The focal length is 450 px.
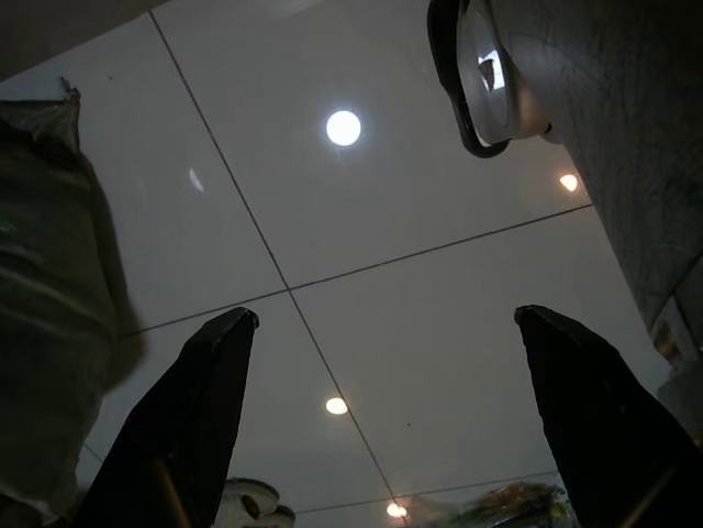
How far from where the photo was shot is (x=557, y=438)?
0.305 feet

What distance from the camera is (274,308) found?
2.298ft

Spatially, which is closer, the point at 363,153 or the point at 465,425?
the point at 363,153

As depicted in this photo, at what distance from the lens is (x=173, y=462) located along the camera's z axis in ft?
0.213

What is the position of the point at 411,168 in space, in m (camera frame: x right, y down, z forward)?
(0.069, -0.124, 0.576)

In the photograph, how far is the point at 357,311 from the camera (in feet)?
2.293

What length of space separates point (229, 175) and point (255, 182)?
0.035 metres

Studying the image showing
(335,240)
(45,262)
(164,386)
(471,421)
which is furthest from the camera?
(471,421)

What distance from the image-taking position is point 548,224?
23.60 inches

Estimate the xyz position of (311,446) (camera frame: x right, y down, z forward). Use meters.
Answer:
(-0.087, 0.342, 0.857)

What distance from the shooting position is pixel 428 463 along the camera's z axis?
86.9cm

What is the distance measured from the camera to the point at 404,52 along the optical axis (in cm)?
50.4

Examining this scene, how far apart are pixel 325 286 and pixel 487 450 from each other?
0.460 m

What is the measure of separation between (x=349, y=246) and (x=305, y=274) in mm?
80

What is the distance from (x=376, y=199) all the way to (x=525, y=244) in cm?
21.4

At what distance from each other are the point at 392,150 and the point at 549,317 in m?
0.493

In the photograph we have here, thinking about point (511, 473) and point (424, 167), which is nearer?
point (424, 167)

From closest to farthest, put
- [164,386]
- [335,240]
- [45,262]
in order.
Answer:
[164,386]
[45,262]
[335,240]

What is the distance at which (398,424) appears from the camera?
32.44 inches

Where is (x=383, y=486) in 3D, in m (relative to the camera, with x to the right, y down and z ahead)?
(0.053, 0.443, 0.905)

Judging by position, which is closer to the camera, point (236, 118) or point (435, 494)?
point (236, 118)

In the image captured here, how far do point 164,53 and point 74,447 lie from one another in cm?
46.3

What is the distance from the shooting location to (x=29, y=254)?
484 millimetres
